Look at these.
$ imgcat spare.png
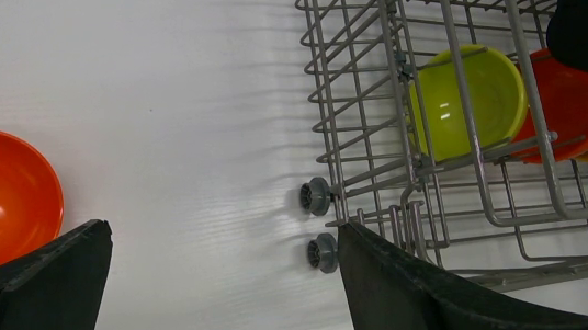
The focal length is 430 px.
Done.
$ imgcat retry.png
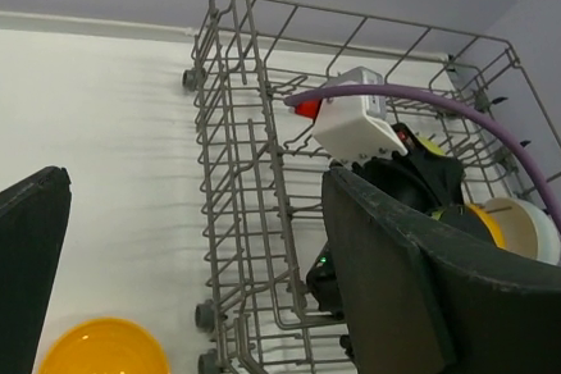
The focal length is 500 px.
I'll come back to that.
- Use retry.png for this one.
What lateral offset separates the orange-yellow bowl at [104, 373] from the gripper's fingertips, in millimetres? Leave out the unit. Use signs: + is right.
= -102
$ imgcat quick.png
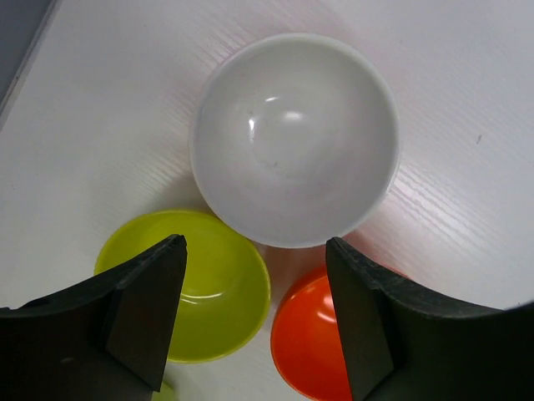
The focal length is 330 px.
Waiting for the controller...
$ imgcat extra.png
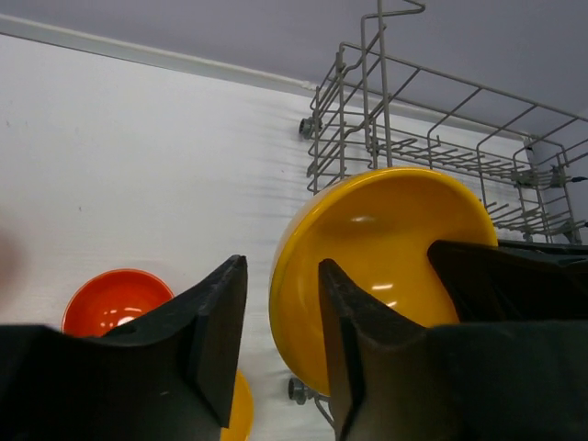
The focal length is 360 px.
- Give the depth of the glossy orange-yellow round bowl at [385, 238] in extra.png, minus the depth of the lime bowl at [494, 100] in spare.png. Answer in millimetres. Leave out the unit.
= -179
